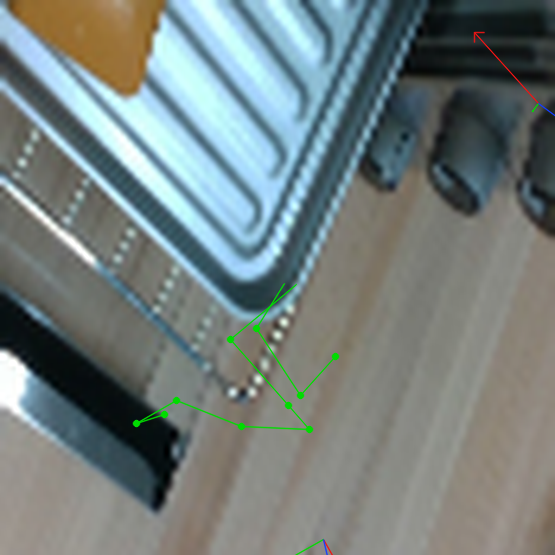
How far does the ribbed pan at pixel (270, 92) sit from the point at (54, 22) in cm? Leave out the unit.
9.9
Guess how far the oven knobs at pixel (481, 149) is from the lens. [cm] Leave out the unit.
36.8
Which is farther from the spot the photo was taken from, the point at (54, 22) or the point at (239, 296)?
point at (239, 296)
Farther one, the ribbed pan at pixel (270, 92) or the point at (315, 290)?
point at (315, 290)
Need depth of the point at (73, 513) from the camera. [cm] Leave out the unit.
41.6
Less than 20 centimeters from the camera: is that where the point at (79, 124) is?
No.
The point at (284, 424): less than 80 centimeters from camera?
Yes.
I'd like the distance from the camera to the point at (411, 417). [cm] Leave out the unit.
54.0
